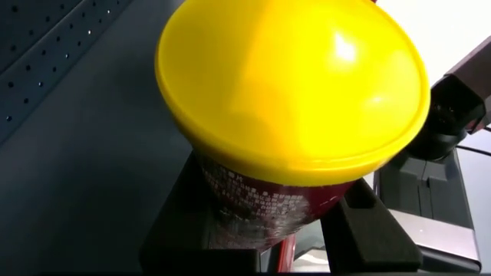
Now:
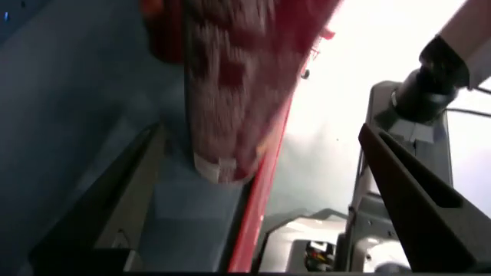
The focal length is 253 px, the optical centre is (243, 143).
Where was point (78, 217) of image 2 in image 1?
on the gripper
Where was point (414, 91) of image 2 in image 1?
[424, 132]
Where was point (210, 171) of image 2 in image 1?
hidden
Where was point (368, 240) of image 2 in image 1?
out of view
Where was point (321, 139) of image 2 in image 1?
hidden
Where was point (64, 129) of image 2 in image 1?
[82, 216]
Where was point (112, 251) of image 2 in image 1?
on the gripper
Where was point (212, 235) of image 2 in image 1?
out of view
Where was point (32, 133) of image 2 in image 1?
[49, 224]
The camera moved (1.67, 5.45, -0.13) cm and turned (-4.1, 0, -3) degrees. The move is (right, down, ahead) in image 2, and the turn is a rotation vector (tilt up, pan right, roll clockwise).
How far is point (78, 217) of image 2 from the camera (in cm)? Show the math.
In image 1: it moves with the camera, so can't triangulate
Estimated depth: about 7.3 cm
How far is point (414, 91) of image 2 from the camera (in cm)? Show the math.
In image 1: (424, 132)
Lens distortion: small
Without the rotation = (424, 132) rotated by (4.1, 0, 3) degrees = (426, 123)
Disparity in y = 123 - 91 = 32 px
Pixels from centre = 123 - 143 = -20 px
Depth = (focal length * move down - pixels from centre * move ahead) / disparity = (253 * 5.45 - (-20) * (-0.13)) / 32 = (1378.85 - 2.6) / 32 = 1376.25 / 32 = 43.0 cm
